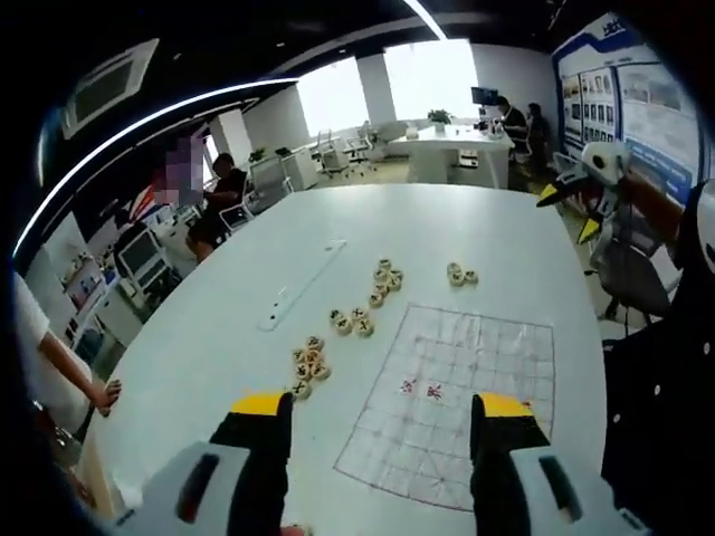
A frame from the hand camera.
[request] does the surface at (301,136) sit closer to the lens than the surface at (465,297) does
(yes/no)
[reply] No
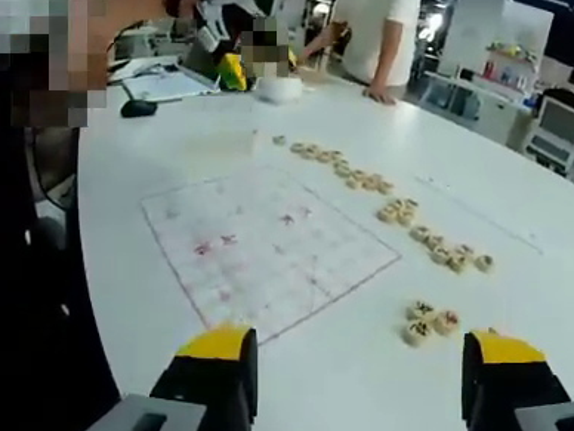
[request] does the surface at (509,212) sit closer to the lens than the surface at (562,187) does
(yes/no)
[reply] Yes
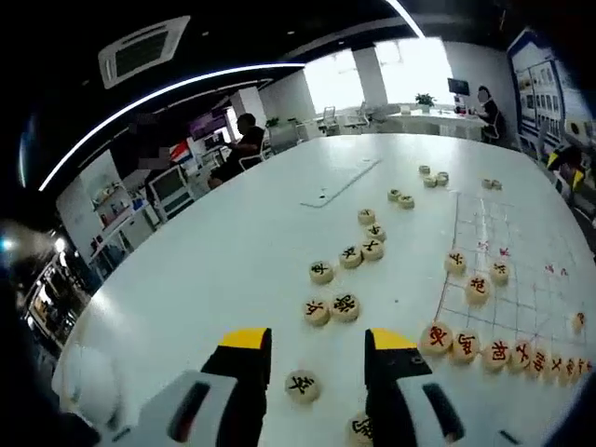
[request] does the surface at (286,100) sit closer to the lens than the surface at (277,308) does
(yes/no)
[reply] No
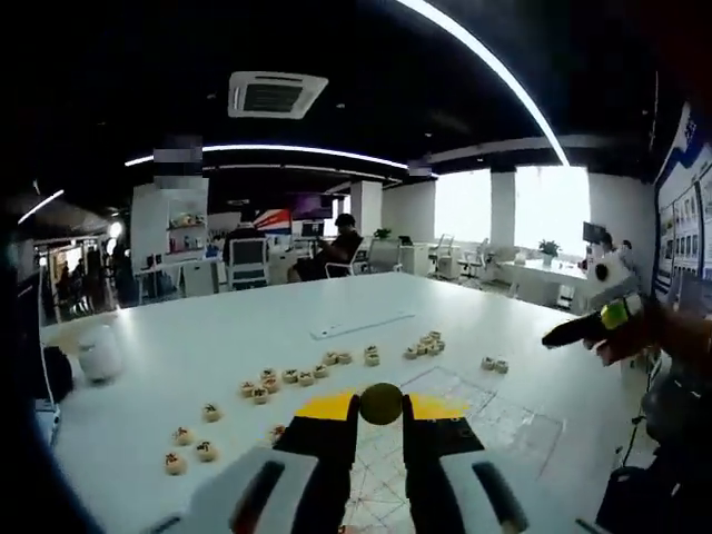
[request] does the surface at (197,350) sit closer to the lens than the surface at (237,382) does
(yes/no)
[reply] No
